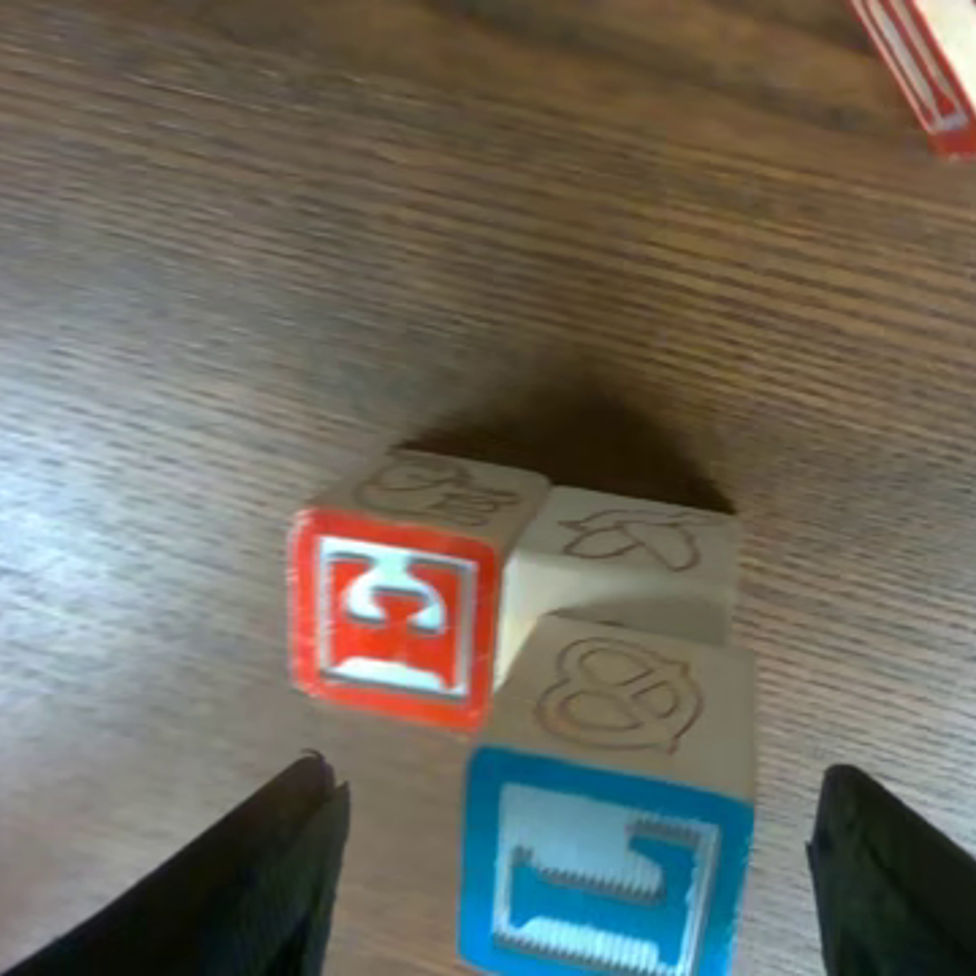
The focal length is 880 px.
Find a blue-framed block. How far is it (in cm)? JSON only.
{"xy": [600, 852], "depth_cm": 9.1}
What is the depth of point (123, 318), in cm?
15.0
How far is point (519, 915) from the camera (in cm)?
9.5
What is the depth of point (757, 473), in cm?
13.7
